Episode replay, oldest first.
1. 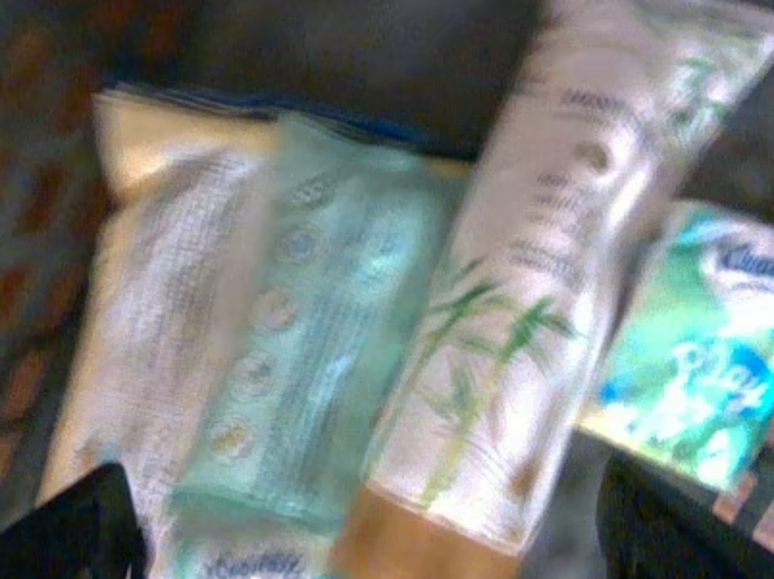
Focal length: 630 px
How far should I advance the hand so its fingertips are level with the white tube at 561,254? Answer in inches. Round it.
3 inches
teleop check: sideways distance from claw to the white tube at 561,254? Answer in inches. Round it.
right by 2 inches
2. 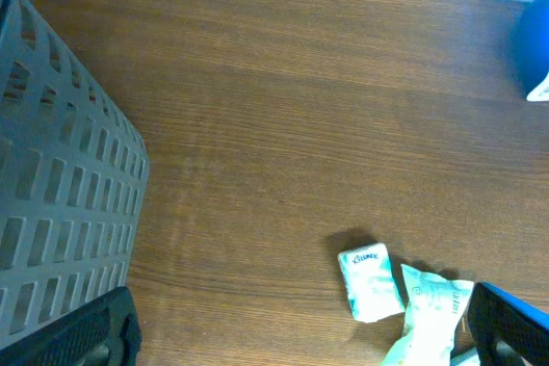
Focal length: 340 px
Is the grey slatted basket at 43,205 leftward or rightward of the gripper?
left
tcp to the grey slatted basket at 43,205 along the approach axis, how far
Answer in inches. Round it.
4 inches
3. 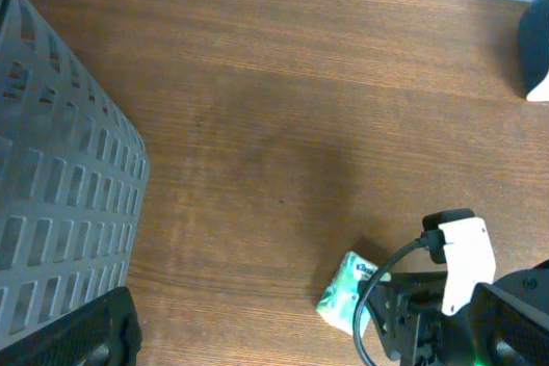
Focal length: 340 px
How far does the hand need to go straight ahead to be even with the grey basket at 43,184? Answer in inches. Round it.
4 inches
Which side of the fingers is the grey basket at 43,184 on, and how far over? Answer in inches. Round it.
left by 6 inches
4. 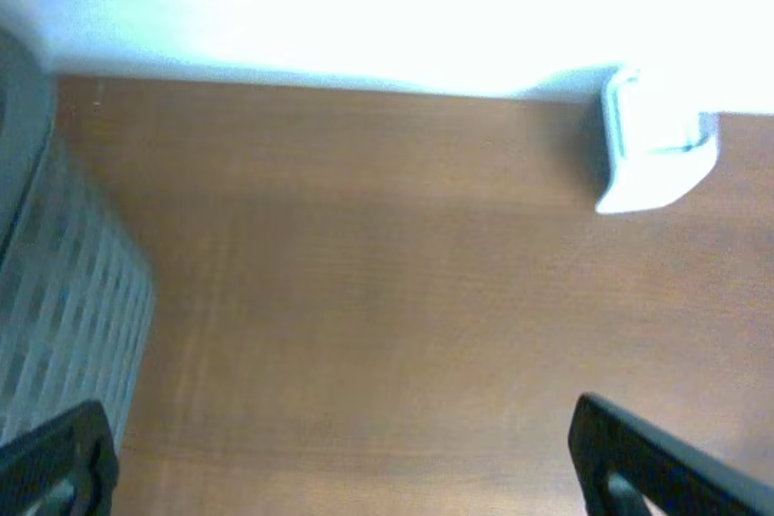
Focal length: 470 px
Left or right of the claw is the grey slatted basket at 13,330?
left
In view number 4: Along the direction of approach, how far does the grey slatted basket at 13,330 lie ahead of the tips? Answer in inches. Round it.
5 inches
